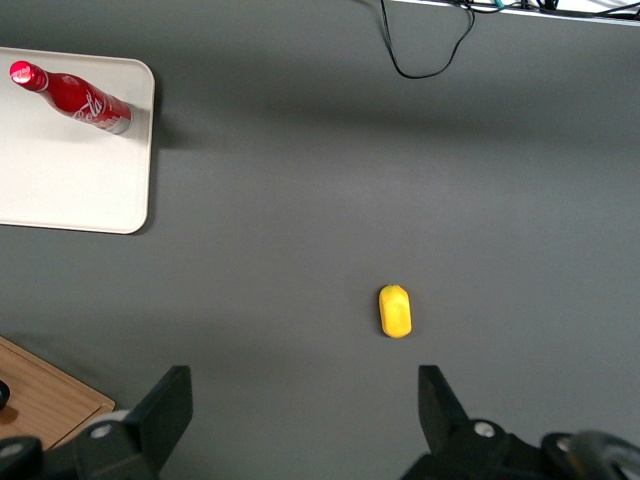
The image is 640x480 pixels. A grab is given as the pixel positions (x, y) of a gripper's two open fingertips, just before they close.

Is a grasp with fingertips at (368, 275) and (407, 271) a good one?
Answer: No

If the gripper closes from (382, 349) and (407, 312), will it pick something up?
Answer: No

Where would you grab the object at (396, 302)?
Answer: [[373, 312], [411, 307]]

